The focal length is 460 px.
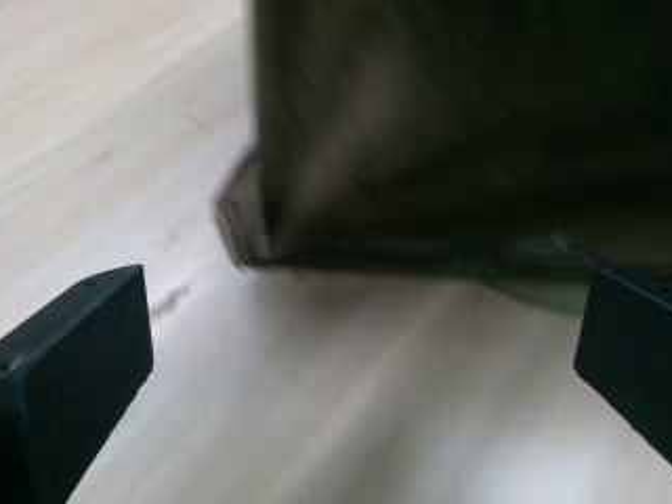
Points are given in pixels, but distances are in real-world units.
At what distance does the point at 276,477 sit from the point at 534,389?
98mm

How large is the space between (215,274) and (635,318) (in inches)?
5.81

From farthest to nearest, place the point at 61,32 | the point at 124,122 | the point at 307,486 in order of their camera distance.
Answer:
the point at 61,32 → the point at 124,122 → the point at 307,486

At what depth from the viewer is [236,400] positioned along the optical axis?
0.163m

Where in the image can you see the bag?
(511,137)

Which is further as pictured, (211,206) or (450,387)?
(211,206)

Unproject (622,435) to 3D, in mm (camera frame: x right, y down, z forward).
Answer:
(101, 65, 163)

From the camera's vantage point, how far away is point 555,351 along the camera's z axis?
6.96 inches

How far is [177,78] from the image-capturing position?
241 mm

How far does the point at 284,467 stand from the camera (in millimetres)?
153

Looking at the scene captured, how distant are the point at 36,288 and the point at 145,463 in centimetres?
8.5

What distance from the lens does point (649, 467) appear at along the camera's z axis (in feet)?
0.520

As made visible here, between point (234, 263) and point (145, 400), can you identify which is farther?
point (234, 263)

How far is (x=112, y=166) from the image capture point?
21.0 cm

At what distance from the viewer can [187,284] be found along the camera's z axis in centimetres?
18.3

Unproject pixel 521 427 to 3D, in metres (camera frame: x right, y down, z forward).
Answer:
(0.066, 0.062, 0.163)

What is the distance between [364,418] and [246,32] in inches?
8.62

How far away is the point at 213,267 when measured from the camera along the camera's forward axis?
0.187m
